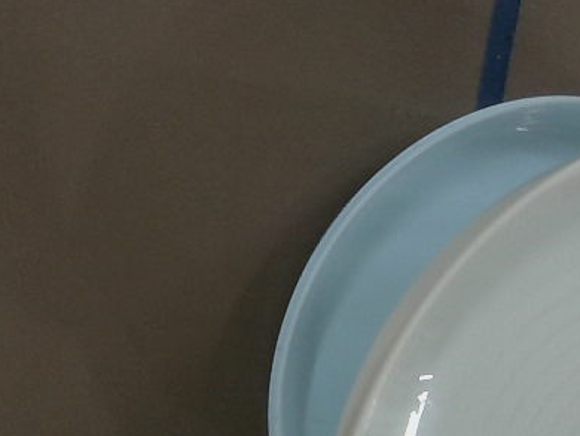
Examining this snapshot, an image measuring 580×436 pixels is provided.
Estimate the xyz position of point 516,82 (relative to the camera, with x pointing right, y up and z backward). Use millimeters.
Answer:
(81, 49, -252)

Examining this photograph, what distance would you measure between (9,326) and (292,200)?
94 millimetres

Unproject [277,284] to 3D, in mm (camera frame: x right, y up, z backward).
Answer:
(-4, -22, -233)

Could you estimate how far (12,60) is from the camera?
0.20 meters

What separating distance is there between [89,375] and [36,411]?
19mm

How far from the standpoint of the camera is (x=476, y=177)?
0.24 metres

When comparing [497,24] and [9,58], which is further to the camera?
[497,24]

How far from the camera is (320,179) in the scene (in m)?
0.23

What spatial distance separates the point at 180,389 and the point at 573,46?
0.18 m

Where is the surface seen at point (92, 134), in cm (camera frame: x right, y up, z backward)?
(-5.8, 2.4, -20.5)

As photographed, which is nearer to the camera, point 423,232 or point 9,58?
point 9,58

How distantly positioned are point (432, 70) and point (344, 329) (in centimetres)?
9.3

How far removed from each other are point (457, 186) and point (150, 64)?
0.361 feet

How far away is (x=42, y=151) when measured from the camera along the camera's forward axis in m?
0.20

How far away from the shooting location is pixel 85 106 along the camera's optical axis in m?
0.20

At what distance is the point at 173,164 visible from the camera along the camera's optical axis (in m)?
0.21

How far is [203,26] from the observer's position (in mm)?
209

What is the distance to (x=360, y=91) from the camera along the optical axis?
22.8 centimetres

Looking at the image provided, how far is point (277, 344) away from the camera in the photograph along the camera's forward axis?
237 millimetres

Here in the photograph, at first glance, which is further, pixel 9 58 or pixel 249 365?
pixel 249 365
